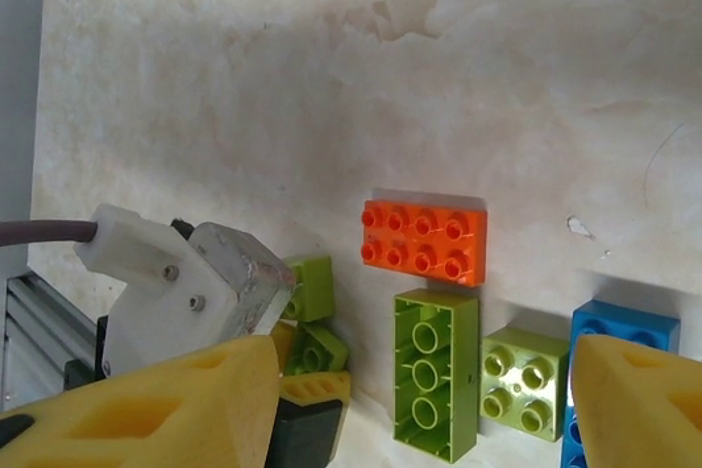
Input: Jaw opening for the orange brick at x=428, y=241? Answer in a sentence.
Output: A grasp on the orange brick at x=428, y=241 requires a jaw opening of about 30 mm.
Input: Hey, which is nearer the camera, the square lime brick at x=311, y=303 or the long green lego at x=437, y=324? Answer in a sentence.
Output: Of the two, the square lime brick at x=311, y=303 and the long green lego at x=437, y=324, the one nearest the camera is the long green lego.
Input: Is the blue brick at x=603, y=318 nearer the camera than the orange brick at x=428, y=241, or is it the reverse? Answer in a sentence.
Output: In this photo, of the blue brick at x=603, y=318 and the orange brick at x=428, y=241, the one closer to the camera is the blue brick.
